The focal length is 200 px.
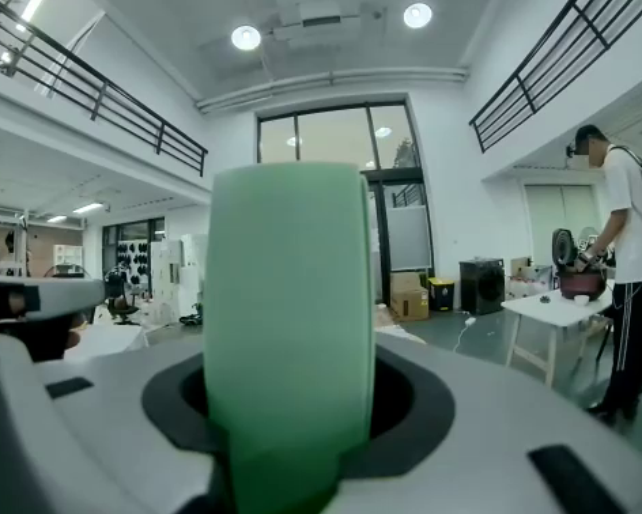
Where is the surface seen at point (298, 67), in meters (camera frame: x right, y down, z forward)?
(-0.420, -4.089, 3.326)

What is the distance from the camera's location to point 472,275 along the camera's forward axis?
2.798m

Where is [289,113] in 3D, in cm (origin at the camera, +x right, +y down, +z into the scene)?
(-67.7, -317.8, 385.6)

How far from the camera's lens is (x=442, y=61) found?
288.2 cm

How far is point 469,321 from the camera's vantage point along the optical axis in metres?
2.558

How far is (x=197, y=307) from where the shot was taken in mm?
3257

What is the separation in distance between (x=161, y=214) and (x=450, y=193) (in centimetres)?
619.9

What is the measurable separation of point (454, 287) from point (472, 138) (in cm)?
291.0

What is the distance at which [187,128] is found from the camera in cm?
315.3

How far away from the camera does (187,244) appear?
3541mm

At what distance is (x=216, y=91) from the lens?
3553mm

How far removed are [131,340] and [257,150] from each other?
4.127 meters

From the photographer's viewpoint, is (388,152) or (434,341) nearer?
(434,341)

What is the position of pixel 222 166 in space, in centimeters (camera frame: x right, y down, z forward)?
(-207.1, -187.4, 374.9)

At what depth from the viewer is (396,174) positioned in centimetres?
362.8

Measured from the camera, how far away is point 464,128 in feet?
10.423

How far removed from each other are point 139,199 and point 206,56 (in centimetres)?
350.7

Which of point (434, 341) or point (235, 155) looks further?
point (235, 155)

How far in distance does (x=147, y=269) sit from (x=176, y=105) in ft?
13.514

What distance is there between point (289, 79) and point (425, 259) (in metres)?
4.343

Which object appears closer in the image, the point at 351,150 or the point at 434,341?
the point at 434,341
